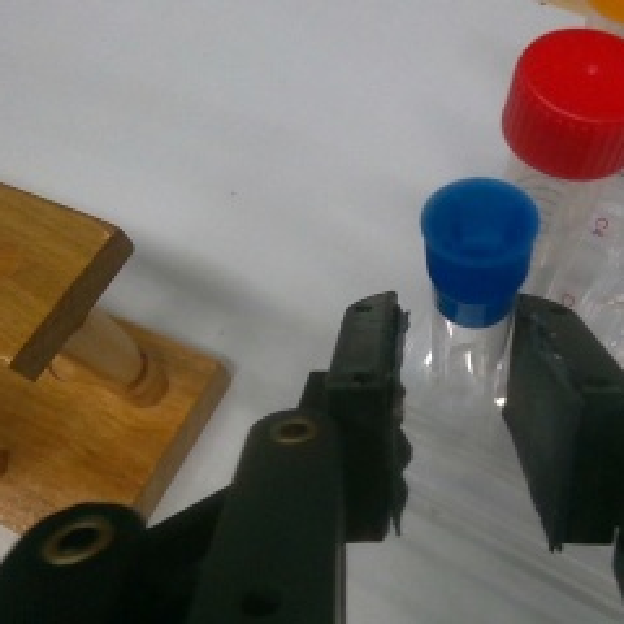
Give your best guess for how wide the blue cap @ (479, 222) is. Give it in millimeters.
Best guess: 12 millimeters.
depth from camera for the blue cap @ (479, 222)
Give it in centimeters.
Roughly 6.9 centimeters from the viewpoint.
